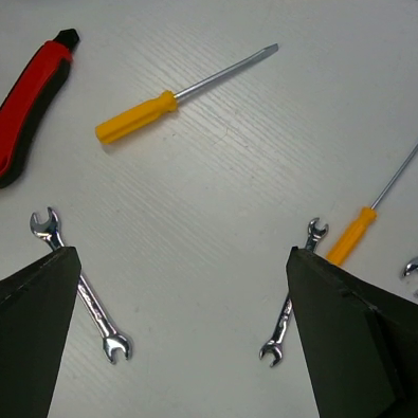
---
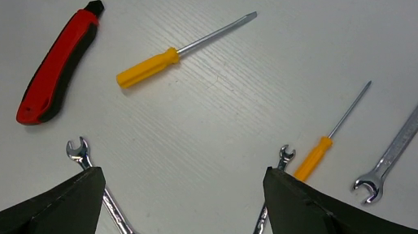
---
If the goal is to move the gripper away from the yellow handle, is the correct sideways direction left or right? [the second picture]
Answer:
Right
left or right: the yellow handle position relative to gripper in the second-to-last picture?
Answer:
Left
